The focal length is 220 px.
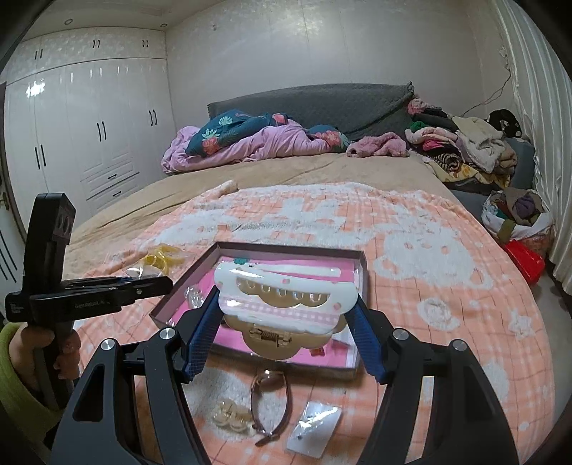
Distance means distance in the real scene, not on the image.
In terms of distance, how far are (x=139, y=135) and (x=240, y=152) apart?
63.66 inches

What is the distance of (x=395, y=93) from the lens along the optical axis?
59.20 inches

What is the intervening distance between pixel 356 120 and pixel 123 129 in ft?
8.17

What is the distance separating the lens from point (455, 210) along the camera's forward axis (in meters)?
0.51

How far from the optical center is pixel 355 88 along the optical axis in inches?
65.69

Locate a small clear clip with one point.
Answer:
[229,415]

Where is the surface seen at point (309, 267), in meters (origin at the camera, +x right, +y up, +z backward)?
(0.047, -0.060, -0.399)

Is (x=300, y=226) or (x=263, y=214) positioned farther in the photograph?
(x=263, y=214)

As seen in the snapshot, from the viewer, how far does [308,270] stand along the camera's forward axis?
15.59 inches

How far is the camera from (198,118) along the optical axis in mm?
2380

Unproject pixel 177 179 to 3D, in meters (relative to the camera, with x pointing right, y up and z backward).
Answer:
(-0.761, 0.398, -1.403)

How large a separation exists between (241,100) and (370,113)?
1.34m

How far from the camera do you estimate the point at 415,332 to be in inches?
9.46

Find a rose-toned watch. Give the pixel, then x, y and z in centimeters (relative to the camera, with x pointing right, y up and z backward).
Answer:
[269, 404], at (-1.7, -19.5, -19.8)

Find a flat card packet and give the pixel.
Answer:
(315,427)

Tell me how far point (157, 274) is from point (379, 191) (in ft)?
2.24

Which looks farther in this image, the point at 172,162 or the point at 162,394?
the point at 172,162

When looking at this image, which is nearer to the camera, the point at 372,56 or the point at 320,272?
the point at 320,272

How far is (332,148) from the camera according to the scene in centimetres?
145.1

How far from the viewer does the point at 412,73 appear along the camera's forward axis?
54.81 inches
